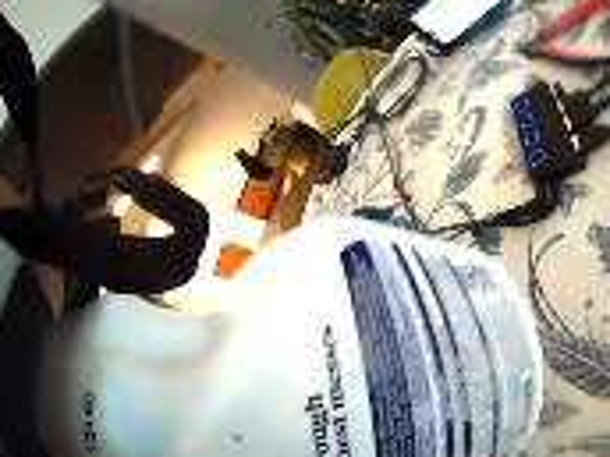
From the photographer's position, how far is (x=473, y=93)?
234 millimetres

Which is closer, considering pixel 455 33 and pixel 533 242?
pixel 533 242

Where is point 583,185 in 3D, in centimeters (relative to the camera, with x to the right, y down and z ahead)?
(17.5, -2.1, 10.8)

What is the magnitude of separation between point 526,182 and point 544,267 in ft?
0.230

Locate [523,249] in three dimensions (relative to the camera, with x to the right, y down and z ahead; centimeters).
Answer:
(15.0, 2.1, 14.8)

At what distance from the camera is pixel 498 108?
0.636 ft

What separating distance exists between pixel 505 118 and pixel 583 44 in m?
0.103

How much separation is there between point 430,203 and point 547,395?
0.208 meters

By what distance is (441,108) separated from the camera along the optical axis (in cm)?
28.6

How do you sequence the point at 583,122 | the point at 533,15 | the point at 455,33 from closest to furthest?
the point at 583,122 < the point at 533,15 < the point at 455,33

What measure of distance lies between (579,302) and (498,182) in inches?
4.73

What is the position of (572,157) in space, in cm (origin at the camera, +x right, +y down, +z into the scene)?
(16.7, -4.1, 10.9)

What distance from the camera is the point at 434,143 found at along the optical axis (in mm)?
283

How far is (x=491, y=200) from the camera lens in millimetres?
186

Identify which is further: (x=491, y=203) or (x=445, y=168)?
(x=445, y=168)

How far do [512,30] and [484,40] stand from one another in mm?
48

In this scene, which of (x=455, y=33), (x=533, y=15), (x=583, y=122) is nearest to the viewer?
(x=583, y=122)

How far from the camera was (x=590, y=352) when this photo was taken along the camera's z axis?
0.287 feet

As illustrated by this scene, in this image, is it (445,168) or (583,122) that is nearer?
(583,122)

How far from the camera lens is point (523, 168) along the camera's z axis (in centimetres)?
15.9

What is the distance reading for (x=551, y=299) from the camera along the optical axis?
0.120 meters

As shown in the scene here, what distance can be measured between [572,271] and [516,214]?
60mm

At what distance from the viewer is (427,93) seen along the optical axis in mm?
330
